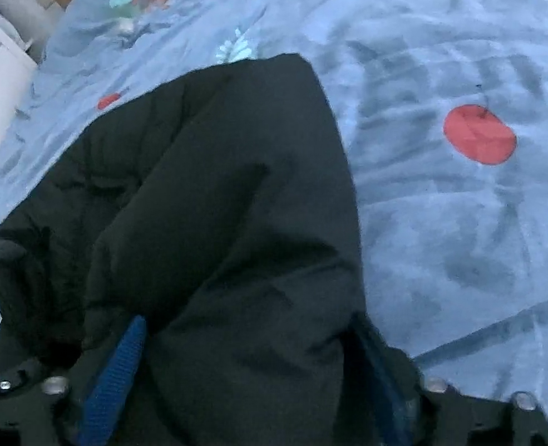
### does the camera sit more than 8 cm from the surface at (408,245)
Yes

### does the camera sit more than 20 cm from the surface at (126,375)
No

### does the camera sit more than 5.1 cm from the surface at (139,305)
Yes

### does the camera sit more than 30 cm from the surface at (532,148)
No

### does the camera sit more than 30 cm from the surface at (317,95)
No

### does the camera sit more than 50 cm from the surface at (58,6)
Yes

